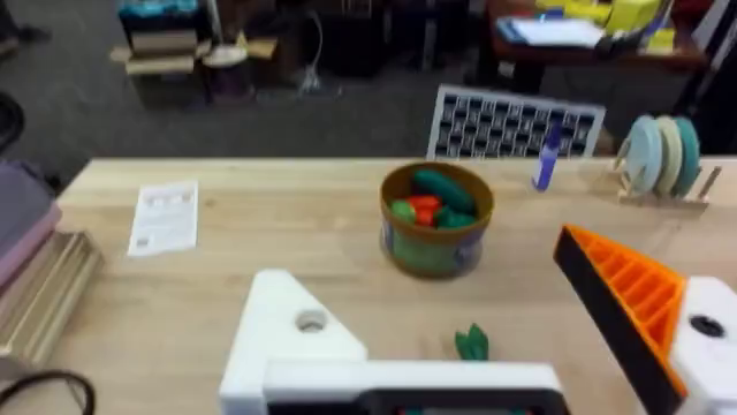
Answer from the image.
<question>What's the camera's distance to pixel (524, 104)?
(A) 3.3 m
(B) 1.6 m</question>
<answer>(B)</answer>
<question>What is the Euclidean distance between pixel (177, 312) and pixel (268, 48)?
(A) 1.8 m
(B) 2.8 m</question>
<answer>(B)</answer>
<question>What distance is pixel (145, 242) from the camera at?
(A) 0.3 m
(B) 0.2 m
(C) 1.1 m
(D) 0.6 m</question>
<answer>(D)</answer>
<question>how far pixel (524, 104) from pixel (280, 121)
(A) 6.7 m
(B) 2.6 m
(C) 1.6 m
(D) 4.2 m</question>
<answer>(C)</answer>
<question>Pixel (268, 48) or pixel (46, 221), which one's closer?
(A) pixel (268, 48)
(B) pixel (46, 221)</question>
<answer>(B)</answer>
